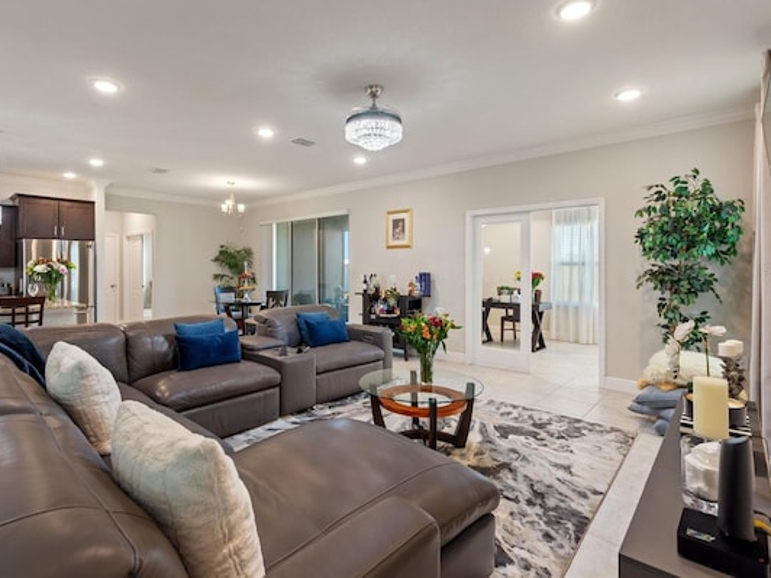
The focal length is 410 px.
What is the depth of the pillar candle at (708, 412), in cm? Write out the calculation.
Endpoints: (709, 376), (711, 440)
Physical size: about 24.0 cm
Size in the image = sqrt((711 - 709)^2 + (440 - 376)^2) = 64 px
Depth = focal length * physical size / size in the image = 410 * 24.0 / 64 = 153.8 cm
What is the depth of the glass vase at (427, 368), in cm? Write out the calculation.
Endpoints: (426, 349), (426, 384)
Physical size: about 25.1 cm
Size in the image = 384 - 349 = 35 px
Depth = focal length * physical size / size in the image = 410 * 25.1 / 35 = 294.0 cm
